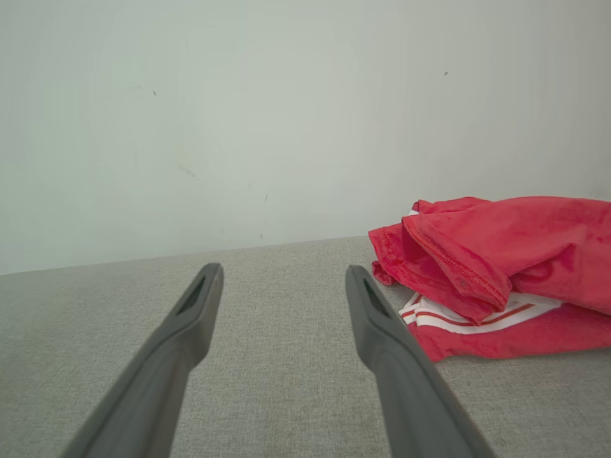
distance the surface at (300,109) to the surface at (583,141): 56.8 centimeters
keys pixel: no keys in this image
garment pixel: (517,266)
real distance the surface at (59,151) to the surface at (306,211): 54.4 centimeters
